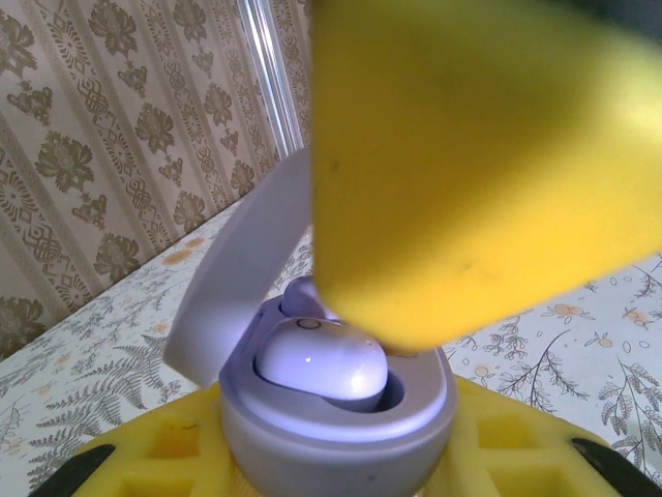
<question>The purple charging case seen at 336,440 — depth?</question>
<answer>5.2 centimetres</answer>
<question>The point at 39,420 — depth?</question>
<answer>33.1 centimetres</answer>
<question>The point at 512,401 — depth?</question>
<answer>7.2 centimetres</answer>
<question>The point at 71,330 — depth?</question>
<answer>44.6 centimetres</answer>
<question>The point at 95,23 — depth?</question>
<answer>50.5 centimetres</answer>
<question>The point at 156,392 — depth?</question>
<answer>33.2 centimetres</answer>
